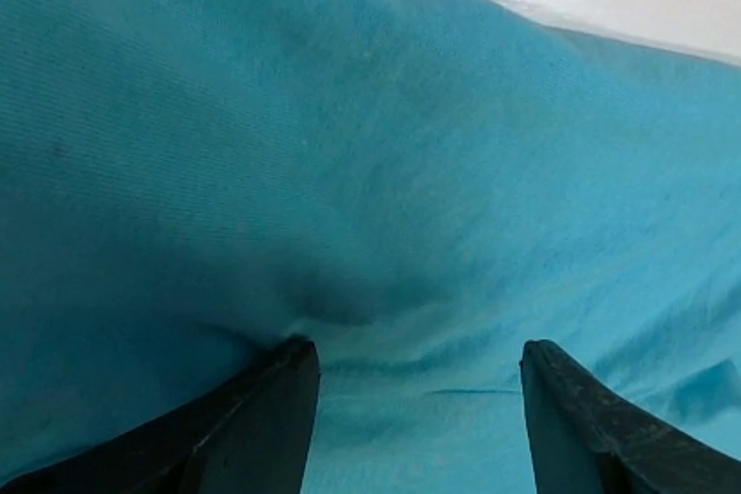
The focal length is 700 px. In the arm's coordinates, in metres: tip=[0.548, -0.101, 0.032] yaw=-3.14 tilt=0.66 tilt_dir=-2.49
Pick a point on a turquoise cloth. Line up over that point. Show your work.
Turquoise cloth: at (173, 141)
Going straight down, the gripper lands at: (395, 329)
Gap right in the picture ≈ -0.039 m
Gap up in the picture ≈ 0.051 m
Picture right, in the arm's axes = (cos(yaw), sin(yaw)) = (cos(-3.14), sin(-3.14)) = (-1.000, -0.002)
Picture up, in the arm's axes = (-sin(yaw), cos(yaw)) = (0.002, -1.000)
Move = gap right * picture right + gap up * picture up = -0.039 * (-1.000, -0.002) + 0.051 * (0.002, -1.000) = (0.039, -0.051) m
Goal = tip + move = (0.548, -0.101) + (0.039, -0.051) = (0.587, -0.152) m
Length of the move = sqrt(0.039^2 + (-0.051)^2) = 0.064 m
Lined up before the move (within 0.02 m)? 0.064 >= 0.02, so no
